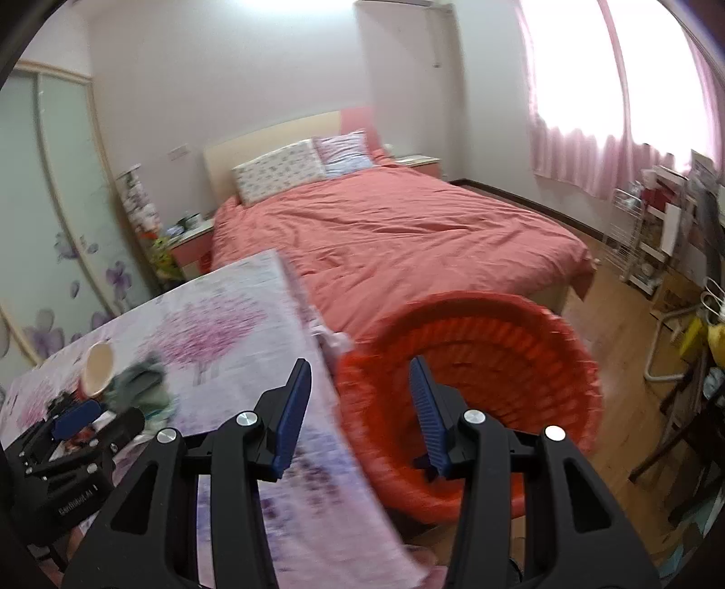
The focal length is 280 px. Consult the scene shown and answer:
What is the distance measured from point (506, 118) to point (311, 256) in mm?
2387

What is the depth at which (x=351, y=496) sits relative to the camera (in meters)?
0.170

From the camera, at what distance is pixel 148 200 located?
5.401 feet

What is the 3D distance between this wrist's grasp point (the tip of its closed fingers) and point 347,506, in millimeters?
124

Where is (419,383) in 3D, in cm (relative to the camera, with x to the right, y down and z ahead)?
(2.2, 3.4, 10.3)

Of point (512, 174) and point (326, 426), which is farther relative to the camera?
point (512, 174)

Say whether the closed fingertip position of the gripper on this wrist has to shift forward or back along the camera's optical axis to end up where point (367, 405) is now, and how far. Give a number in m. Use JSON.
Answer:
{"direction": "forward", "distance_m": 0.122}

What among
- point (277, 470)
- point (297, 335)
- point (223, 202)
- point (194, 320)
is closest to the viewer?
point (277, 470)

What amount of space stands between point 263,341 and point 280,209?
1493 mm

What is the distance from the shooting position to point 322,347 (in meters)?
0.561

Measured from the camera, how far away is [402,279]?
31.70 inches

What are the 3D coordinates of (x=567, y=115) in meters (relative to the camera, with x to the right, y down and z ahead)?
(1.596, -1.404, 1.383)

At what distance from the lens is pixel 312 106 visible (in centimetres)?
194.8

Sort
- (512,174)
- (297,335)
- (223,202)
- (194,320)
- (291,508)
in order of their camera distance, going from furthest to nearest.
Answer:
(512,174)
(223,202)
(194,320)
(297,335)
(291,508)

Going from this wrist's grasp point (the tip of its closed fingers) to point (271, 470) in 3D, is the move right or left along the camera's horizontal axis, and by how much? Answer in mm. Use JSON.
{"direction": "left", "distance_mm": 26}

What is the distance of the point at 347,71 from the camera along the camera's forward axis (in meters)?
1.874

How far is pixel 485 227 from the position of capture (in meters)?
1.012

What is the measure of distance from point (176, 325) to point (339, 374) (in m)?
0.313

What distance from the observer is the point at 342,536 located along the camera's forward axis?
144 mm

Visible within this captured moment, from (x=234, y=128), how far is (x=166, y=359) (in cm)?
218.1

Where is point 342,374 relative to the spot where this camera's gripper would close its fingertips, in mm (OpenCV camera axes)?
(-20, 39, 137)

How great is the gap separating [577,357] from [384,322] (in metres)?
0.231

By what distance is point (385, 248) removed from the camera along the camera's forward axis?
99.4 cm

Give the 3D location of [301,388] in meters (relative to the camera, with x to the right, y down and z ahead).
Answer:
(-0.024, 0.036, 0.102)

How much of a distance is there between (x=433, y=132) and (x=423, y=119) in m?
0.184

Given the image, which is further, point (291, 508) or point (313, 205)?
point (313, 205)

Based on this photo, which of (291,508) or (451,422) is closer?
(451,422)
